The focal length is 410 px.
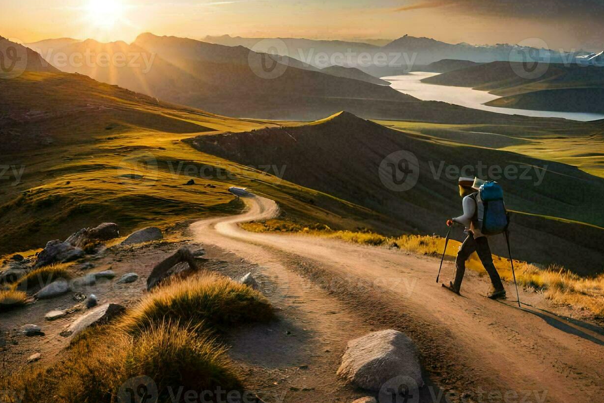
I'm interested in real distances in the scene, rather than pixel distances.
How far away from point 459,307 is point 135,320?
809 centimetres

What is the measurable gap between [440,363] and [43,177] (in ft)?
201

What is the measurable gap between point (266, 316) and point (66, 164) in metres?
62.4

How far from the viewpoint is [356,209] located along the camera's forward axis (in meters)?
66.5

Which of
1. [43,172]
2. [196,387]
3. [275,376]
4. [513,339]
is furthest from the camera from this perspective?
[43,172]

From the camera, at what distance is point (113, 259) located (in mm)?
19949

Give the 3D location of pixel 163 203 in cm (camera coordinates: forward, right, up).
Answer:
(4107, -1374, -19)

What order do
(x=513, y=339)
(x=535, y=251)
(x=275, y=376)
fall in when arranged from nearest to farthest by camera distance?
(x=275, y=376) < (x=513, y=339) < (x=535, y=251)

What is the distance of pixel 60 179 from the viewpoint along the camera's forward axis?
50.3m

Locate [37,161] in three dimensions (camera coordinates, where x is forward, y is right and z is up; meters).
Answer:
(72.26, -46.53, 7.09)

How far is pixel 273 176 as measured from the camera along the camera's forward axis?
70.9 meters

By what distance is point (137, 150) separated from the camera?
6863cm

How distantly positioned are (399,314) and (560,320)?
4.12 meters

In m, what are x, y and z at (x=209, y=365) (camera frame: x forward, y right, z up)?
(6.81, -1.50, -2.67)

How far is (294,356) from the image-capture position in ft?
28.0

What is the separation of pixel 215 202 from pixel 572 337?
37.9m

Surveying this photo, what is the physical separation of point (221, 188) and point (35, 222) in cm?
2013

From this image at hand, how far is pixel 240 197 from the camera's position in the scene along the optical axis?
48.6m

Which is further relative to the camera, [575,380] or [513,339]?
[513,339]

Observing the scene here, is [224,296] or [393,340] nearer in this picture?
[393,340]

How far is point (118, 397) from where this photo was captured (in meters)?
5.96

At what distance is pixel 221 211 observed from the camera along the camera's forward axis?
136ft

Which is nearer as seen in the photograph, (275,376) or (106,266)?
(275,376)
